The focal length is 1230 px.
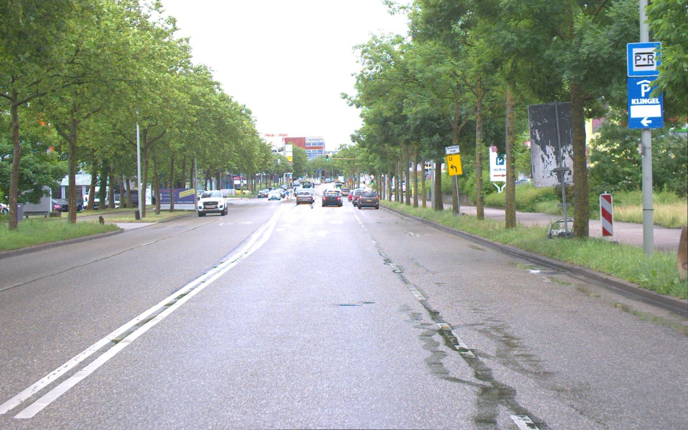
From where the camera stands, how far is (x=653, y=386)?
31.8 ft

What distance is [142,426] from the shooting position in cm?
799

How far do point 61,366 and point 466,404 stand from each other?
383cm

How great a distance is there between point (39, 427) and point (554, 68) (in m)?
19.1

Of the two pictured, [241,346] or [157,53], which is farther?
[157,53]

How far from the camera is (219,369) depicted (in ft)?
34.4

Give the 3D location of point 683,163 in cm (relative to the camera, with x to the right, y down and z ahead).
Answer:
(1500, -205, 5383)

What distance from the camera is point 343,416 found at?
27.0 feet

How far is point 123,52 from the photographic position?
4206 centimetres

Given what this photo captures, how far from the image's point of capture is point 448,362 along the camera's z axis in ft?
35.6

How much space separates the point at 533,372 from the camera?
10.3 m

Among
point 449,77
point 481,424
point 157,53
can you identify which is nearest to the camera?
point 481,424

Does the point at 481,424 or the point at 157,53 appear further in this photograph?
the point at 157,53

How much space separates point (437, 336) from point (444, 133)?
5020cm

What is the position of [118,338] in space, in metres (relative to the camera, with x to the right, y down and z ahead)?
(-2.28, 1.29, 12.50)

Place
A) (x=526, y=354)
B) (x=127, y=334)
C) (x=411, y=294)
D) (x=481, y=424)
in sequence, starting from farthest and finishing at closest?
(x=411, y=294)
(x=127, y=334)
(x=526, y=354)
(x=481, y=424)

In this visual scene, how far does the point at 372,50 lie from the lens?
53.8 metres

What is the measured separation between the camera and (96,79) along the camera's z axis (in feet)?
146

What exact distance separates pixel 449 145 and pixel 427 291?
144ft

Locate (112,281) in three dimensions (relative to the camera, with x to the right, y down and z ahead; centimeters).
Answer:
(-394, 121, 2114)

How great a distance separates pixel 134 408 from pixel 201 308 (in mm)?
7125

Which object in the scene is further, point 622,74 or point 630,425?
point 622,74

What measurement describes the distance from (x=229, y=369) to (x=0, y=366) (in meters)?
2.08
